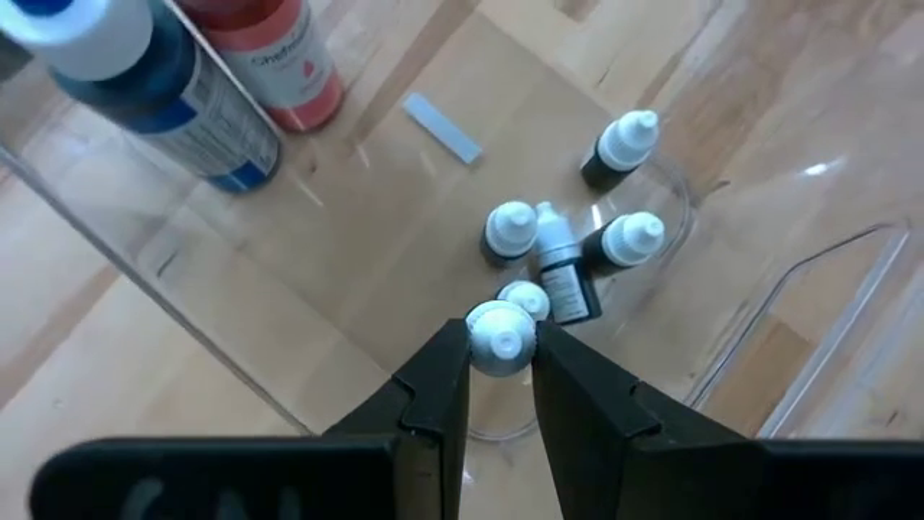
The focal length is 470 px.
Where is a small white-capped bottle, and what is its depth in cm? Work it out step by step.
Position in the image: (621, 246)
Edges: (616, 218), (631, 267)
Size in the image = sqrt((631 - 616)^2 + (267 - 218)^2) = 51 px
Real size: about 1.7 cm
Distance from the camera = focal length * real size / size in the image = 470 * 1.7 / 51 = 15.7 cm
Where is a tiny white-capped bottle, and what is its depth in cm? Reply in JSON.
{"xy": [508, 236], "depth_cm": 15.7}
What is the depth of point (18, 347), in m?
0.185
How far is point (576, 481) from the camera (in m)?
0.076
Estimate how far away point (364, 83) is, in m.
0.209
